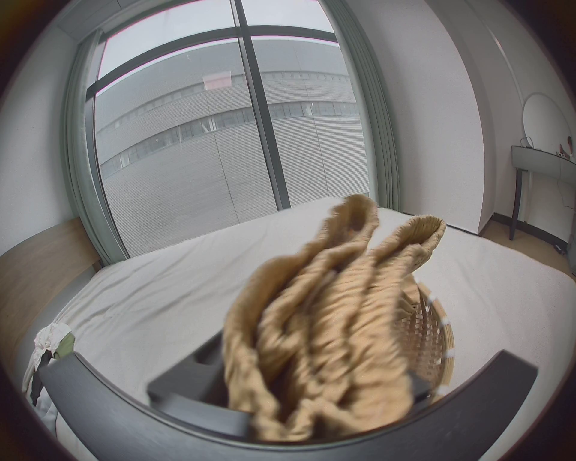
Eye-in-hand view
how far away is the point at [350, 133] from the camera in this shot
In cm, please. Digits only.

112.1

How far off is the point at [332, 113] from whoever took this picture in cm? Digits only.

104.4

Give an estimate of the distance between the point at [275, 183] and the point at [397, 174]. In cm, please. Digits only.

108.1

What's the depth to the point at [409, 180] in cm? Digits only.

112.3

